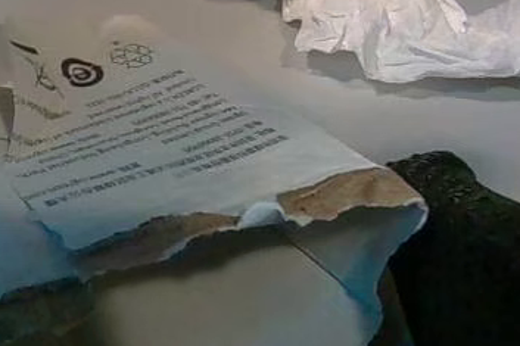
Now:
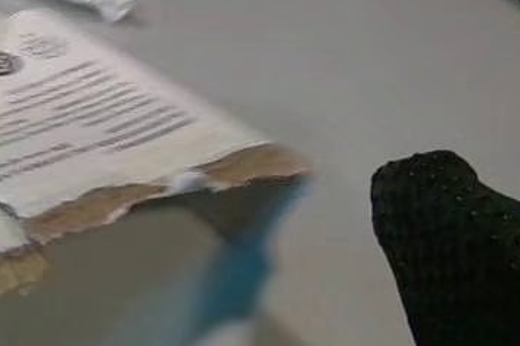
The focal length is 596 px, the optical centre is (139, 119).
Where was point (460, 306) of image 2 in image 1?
on the gripper
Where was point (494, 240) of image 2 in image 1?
on the gripper
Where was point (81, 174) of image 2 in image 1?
moved
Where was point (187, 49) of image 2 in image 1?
out of view
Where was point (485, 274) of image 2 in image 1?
on the gripper
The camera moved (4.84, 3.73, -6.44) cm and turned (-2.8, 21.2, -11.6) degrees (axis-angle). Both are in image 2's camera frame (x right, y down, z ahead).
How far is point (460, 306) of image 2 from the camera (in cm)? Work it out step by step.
In image 1: it moves with the camera, so can't triangulate
Depth by eye ≈ 7.5 cm
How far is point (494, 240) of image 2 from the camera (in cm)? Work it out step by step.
In image 1: it moves with the camera, so can't triangulate
Depth by eye ≈ 7.2 cm
